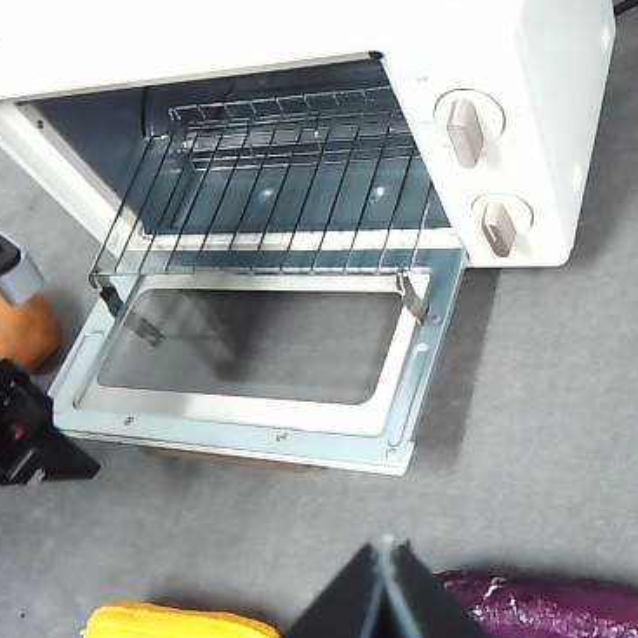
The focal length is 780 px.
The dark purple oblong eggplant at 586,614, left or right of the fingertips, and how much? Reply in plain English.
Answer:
To line the gripper up with the dark purple oblong eggplant at 586,614, it needs to move 9.6 centimeters right.
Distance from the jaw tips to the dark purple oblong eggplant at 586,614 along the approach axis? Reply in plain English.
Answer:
In the pointing direction, the distance still to close between the jaws and the dark purple oblong eggplant at 586,614 is 20.6 centimeters.
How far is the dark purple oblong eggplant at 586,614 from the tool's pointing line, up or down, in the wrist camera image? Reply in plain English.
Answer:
In the end effector frame, the vertical misalignment between the approach axis and the dark purple oblong eggplant at 586,614 is 16.0 centimeters down.
